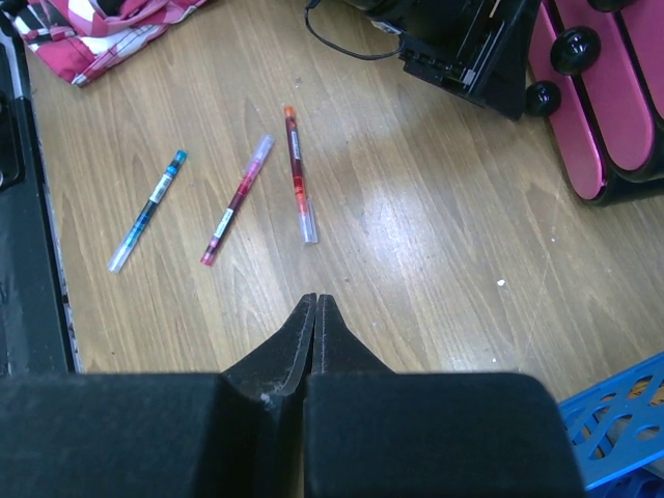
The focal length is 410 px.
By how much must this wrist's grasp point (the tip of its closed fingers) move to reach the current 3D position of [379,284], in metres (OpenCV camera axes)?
(0.046, 0.010, 0.216)

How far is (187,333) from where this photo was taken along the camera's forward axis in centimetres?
39.0

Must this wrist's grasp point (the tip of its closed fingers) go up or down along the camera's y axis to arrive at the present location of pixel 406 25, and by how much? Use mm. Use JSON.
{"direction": "up", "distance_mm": 167}

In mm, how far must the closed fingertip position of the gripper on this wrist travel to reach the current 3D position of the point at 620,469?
180

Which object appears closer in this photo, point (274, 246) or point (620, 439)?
point (620, 439)

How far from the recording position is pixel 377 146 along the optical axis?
0.390 meters

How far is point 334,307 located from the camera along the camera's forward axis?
12.9 centimetres

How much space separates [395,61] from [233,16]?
194 mm

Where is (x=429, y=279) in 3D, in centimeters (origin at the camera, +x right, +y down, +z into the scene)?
(8.3, 2.5, 35.8)

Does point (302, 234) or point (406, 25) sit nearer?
point (406, 25)

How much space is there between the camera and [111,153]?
446 millimetres

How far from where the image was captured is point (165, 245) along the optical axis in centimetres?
41.2

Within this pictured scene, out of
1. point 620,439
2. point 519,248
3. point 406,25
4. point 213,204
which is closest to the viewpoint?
point 620,439

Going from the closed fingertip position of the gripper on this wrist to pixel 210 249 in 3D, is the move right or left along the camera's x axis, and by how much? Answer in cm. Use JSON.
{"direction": "left", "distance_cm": 11.5}

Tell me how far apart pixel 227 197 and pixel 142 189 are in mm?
99

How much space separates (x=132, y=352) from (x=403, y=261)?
0.908ft

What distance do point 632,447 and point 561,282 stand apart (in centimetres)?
15.0

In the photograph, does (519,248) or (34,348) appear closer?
(519,248)

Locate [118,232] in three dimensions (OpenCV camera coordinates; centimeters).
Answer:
(-22.7, -1.9, 42.5)

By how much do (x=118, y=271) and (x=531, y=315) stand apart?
1.298 ft

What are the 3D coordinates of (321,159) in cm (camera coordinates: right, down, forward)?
(-1.3, -9.0, 39.8)

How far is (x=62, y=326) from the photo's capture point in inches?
16.45

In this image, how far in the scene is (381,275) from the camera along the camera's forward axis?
36.6cm

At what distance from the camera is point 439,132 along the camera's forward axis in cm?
38.1

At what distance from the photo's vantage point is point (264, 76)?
0.428 meters

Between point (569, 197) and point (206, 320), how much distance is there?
0.346 metres

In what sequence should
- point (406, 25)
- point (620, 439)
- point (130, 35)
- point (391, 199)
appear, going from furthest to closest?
point (130, 35), point (391, 199), point (406, 25), point (620, 439)
